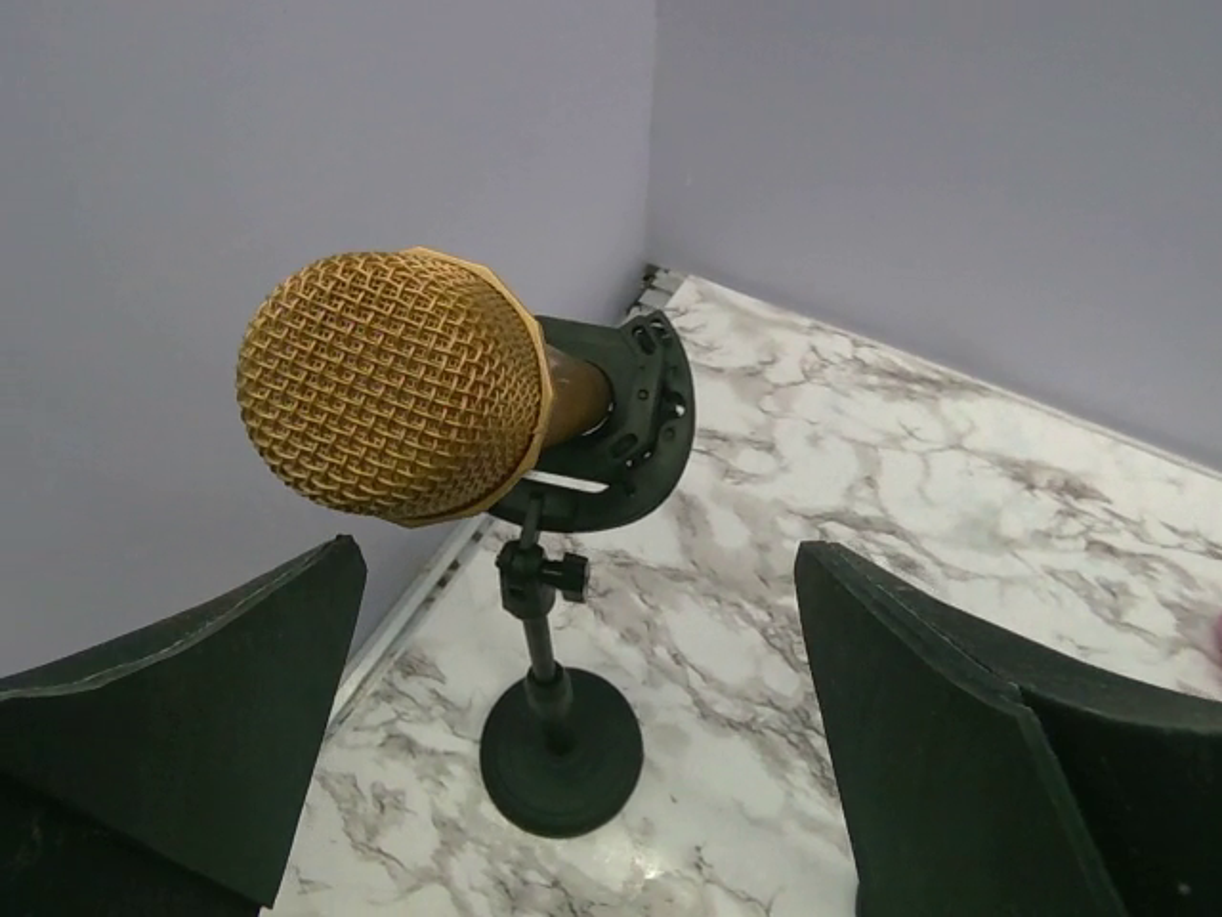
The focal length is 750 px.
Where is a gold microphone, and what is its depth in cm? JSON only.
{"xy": [405, 392], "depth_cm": 10.8}
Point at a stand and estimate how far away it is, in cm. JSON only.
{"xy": [562, 749], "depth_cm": 48.5}
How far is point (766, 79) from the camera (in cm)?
59.8
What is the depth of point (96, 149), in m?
0.265
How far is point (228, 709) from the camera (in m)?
0.097
